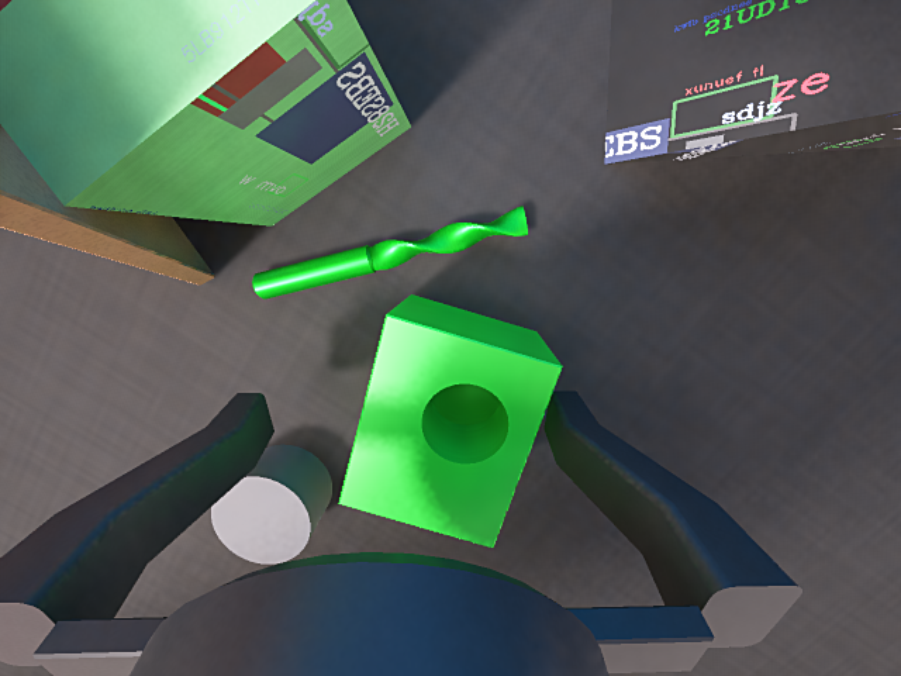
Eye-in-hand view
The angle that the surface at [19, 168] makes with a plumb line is 22 deg.
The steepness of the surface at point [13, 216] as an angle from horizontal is 90 deg.
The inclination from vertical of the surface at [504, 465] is 90 deg.
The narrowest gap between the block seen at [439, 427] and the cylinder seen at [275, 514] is 3 centimetres.
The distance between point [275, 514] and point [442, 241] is 12 centimetres.
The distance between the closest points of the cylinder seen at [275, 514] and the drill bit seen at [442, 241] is 7 centimetres.
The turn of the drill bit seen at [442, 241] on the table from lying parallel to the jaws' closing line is 14 deg.
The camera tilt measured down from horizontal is 76 deg.
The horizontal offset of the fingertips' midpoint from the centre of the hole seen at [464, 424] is 2 centimetres.
